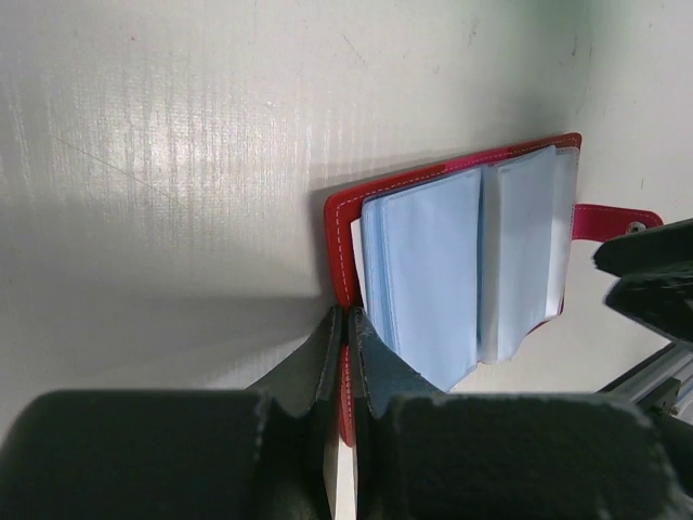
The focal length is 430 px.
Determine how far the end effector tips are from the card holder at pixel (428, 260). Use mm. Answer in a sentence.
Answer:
It's 37 mm.
